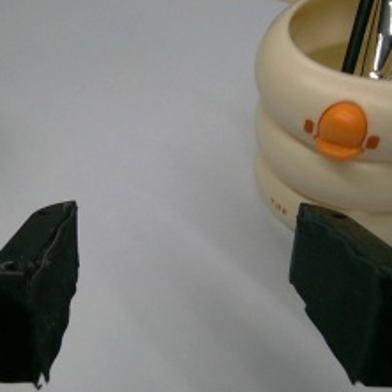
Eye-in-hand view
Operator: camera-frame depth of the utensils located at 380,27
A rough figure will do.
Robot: Around 178 mm
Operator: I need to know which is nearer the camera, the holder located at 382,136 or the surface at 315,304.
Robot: The surface at 315,304
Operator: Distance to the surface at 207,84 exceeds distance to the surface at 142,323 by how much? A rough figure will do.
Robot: Around 119 mm
